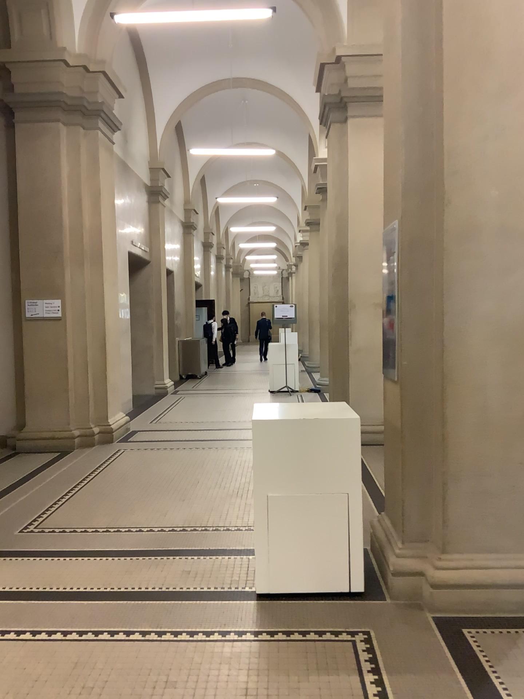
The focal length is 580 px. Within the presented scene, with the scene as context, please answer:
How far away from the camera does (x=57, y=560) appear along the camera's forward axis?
3.74 metres

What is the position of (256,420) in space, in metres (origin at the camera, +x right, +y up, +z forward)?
(-0.02, -0.45, 3.29)

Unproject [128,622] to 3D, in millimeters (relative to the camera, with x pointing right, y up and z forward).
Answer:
(-674, -1427, 2949)

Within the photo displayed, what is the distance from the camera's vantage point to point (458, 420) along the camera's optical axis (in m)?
3.10

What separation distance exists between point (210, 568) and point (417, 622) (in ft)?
4.17

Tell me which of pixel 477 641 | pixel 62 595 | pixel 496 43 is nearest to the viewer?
pixel 477 641

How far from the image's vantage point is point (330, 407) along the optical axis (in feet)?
10.9

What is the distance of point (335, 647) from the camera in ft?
8.87

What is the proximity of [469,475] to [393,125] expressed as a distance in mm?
1933

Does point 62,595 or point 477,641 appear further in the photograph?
point 62,595

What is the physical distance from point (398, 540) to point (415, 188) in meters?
1.96

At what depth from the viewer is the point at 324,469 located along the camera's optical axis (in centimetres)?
319

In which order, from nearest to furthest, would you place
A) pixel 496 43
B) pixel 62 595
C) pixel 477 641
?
pixel 477 641
pixel 496 43
pixel 62 595

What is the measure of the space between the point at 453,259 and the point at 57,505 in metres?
3.63

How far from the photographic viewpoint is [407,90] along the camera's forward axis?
3.13 m

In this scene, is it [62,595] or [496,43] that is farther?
[62,595]

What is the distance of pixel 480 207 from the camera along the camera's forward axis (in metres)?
3.00

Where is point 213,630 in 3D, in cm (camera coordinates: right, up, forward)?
(-24, -142, 285)

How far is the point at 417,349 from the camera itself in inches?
127

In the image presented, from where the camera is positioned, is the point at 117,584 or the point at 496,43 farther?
the point at 117,584

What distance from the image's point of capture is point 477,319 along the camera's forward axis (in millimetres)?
3035

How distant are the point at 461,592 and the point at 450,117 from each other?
8.07 feet

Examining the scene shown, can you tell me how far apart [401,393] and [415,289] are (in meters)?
0.60
